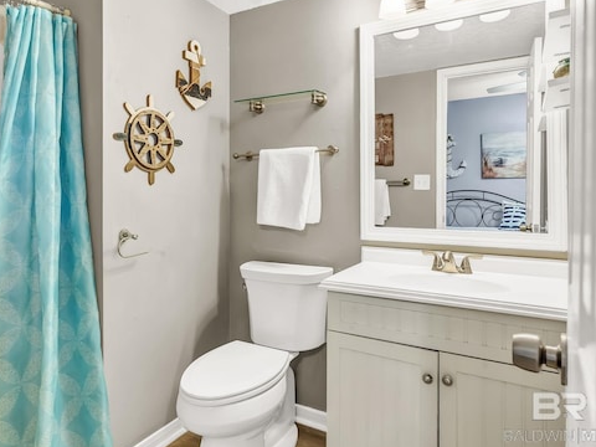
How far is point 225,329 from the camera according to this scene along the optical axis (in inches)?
94.5

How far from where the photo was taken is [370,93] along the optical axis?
1.99 meters

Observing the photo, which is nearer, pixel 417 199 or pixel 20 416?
pixel 20 416

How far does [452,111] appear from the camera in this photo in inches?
73.4

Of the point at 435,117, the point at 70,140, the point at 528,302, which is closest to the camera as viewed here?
the point at 528,302

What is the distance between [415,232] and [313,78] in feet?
2.99

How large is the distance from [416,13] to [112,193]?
5.08 feet

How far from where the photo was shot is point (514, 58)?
175 centimetres

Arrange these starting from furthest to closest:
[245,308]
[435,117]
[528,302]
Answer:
[245,308]
[435,117]
[528,302]

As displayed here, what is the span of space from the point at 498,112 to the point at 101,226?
66.8 inches

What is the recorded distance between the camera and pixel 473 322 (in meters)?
1.40

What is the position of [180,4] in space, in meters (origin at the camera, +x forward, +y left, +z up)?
(1.96, 0.58, 1.08)

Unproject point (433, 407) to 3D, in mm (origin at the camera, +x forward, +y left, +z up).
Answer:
(1457, -447, -612)

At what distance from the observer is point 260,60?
7.33 feet

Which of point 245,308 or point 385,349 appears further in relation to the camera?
point 245,308

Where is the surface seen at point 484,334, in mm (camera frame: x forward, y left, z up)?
(1390, -585, -349)

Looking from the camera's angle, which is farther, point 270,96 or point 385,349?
point 270,96

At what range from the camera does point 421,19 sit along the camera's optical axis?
6.16 feet

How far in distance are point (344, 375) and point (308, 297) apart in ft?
1.47

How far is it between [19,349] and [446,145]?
76.8 inches

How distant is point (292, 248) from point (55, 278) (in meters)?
1.13

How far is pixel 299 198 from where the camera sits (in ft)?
6.72

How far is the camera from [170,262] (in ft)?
6.49
